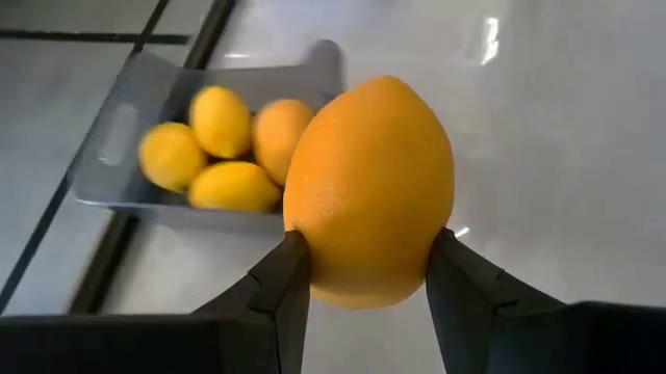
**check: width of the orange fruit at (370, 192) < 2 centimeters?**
no

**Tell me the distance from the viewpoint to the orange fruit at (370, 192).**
about 0.092 meters

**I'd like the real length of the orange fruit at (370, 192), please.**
about 0.075 meters

